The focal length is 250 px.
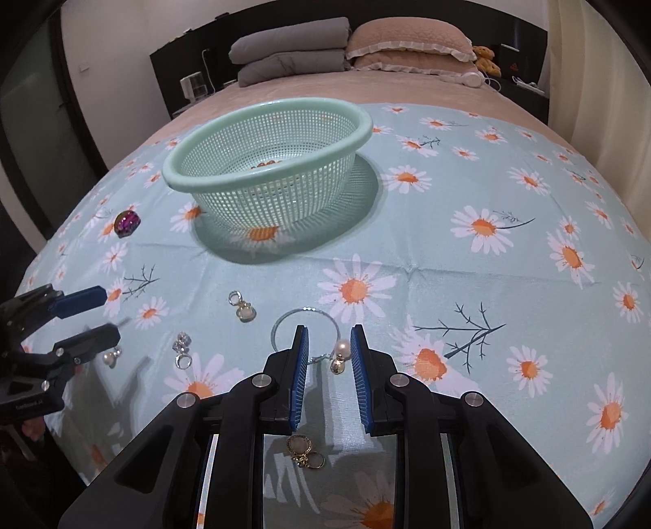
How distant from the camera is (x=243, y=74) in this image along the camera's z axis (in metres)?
1.00

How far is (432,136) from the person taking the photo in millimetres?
321

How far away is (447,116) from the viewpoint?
387mm

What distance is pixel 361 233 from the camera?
8.14 inches

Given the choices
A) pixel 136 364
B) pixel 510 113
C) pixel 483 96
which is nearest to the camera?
pixel 136 364

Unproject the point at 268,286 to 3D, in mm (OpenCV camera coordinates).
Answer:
(-43, 12, 188)

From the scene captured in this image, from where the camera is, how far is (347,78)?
29.98 inches

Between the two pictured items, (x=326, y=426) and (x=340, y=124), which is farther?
(x=340, y=124)

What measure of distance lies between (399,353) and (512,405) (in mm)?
86

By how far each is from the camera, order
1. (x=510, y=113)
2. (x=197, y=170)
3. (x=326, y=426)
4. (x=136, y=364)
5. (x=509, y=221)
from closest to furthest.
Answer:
1. (x=326, y=426)
2. (x=136, y=364)
3. (x=509, y=221)
4. (x=197, y=170)
5. (x=510, y=113)

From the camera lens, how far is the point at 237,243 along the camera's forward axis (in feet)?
0.71

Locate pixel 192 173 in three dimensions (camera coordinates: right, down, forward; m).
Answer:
(-0.147, -0.108, 0.235)

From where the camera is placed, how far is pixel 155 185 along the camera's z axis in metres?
0.34

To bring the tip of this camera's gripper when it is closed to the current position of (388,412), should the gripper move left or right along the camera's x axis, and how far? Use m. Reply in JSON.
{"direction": "right", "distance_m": 0.018}

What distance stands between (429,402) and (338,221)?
0.581ft

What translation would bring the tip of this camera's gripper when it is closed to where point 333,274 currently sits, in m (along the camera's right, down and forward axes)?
(0.005, -0.034, 0.058)

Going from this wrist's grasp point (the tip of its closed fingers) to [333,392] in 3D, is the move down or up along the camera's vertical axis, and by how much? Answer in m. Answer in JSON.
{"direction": "down", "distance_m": 0.034}

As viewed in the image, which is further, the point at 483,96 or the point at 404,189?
the point at 483,96

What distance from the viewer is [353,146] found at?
16.7cm

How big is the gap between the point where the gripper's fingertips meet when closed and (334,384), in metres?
0.03

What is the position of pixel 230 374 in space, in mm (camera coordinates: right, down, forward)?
(-62, 67, 145)

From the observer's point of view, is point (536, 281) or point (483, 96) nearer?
point (536, 281)

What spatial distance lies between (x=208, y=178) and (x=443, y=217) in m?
0.20

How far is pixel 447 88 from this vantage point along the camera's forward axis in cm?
60.8

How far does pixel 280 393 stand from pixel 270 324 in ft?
0.32

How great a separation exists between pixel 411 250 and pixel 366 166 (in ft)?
0.45

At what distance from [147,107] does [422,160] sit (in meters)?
2.31
